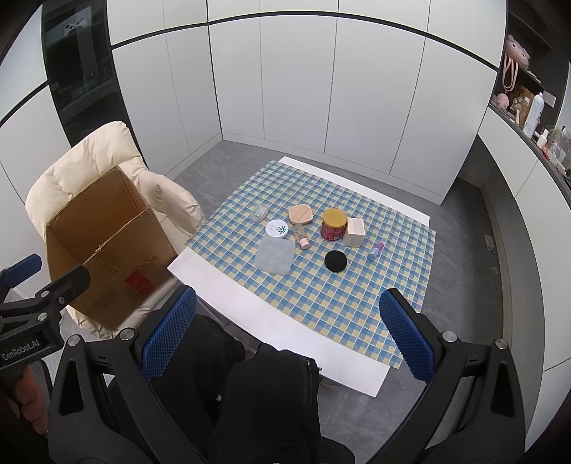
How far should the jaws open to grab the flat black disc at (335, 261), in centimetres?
5.5 centimetres

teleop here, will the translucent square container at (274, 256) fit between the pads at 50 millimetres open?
Nope

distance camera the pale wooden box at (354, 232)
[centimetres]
48.6 centimetres

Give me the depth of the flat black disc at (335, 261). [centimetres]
48.9 centimetres

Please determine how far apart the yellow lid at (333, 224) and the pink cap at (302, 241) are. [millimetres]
82 millimetres

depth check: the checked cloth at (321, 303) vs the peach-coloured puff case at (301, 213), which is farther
The peach-coloured puff case

